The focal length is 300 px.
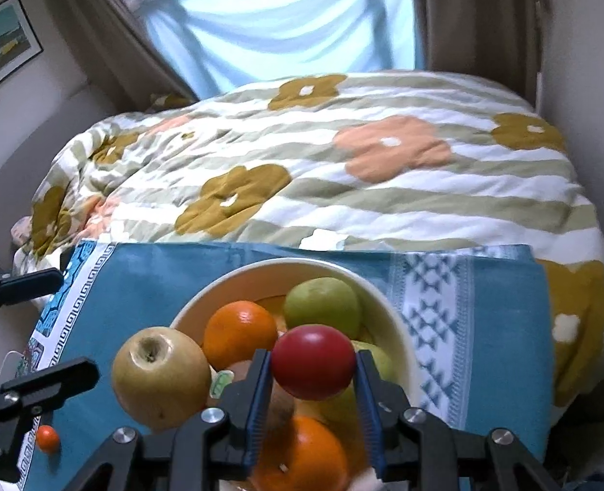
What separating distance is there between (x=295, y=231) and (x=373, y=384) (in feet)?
1.588

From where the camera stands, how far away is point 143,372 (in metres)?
0.148

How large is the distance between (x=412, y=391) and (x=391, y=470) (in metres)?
0.108

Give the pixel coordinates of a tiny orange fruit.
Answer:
(48, 438)

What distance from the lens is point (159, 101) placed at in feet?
4.726

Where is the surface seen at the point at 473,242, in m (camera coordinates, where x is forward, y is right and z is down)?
(0.439, 0.283, -0.012)

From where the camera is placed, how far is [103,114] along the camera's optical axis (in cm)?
131.7

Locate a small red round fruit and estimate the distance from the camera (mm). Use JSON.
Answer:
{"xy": [313, 363], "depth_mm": 101}

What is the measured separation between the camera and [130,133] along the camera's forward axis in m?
1.153

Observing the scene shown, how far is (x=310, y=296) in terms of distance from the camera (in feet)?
0.633

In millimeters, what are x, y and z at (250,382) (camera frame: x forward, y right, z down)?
(91, -18, 45)

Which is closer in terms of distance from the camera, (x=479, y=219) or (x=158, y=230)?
(x=479, y=219)

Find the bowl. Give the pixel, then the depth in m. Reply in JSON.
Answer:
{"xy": [281, 263], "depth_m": 0.239}

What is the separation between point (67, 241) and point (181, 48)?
1143mm

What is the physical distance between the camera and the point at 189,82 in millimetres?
1441

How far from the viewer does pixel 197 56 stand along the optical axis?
1.301 m

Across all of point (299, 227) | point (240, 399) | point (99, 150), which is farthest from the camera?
point (99, 150)

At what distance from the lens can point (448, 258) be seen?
235 mm

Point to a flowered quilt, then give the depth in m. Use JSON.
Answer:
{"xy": [334, 185], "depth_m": 0.631}

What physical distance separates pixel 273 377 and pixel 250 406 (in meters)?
0.030

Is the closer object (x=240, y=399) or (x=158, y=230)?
(x=240, y=399)
